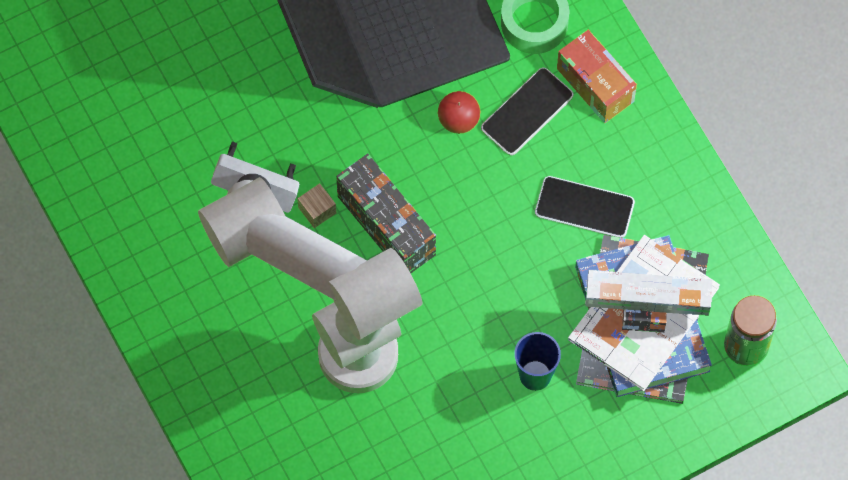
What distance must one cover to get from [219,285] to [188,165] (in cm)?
20.9

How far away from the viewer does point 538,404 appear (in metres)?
5.389

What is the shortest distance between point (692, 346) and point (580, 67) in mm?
486

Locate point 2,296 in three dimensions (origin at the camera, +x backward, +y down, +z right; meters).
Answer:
(-6.203, 0.101, -0.751)

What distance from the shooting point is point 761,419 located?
17.655 ft

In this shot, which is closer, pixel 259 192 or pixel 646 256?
pixel 259 192

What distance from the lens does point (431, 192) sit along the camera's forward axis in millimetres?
5510

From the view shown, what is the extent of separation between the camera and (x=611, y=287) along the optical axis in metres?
5.294

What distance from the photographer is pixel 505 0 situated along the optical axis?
5571mm

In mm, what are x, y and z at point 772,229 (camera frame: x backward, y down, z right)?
(-6248, -19, 625)

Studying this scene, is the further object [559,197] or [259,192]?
[559,197]

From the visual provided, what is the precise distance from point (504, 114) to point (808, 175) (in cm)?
93.3

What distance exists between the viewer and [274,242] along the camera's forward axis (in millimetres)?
5016

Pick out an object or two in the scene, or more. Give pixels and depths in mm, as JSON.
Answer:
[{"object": "jar", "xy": [750, 330], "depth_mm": 5275}]

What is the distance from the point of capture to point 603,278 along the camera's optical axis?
17.385 feet

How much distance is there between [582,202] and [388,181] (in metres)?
0.317

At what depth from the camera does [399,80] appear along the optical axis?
219.00 inches
